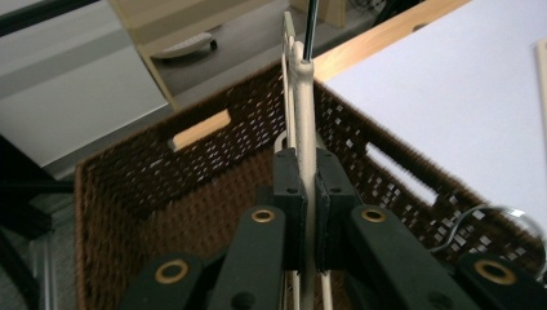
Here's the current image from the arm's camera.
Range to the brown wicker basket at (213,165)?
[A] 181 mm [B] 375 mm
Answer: [B]
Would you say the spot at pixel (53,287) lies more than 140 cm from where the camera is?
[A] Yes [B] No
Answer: [B]
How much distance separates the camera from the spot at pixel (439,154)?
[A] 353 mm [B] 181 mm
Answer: [A]
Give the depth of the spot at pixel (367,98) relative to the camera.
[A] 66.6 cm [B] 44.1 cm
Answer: [B]
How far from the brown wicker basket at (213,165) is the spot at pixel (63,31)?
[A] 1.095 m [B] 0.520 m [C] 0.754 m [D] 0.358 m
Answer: [A]
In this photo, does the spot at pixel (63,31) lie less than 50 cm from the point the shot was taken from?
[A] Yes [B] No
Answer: [B]
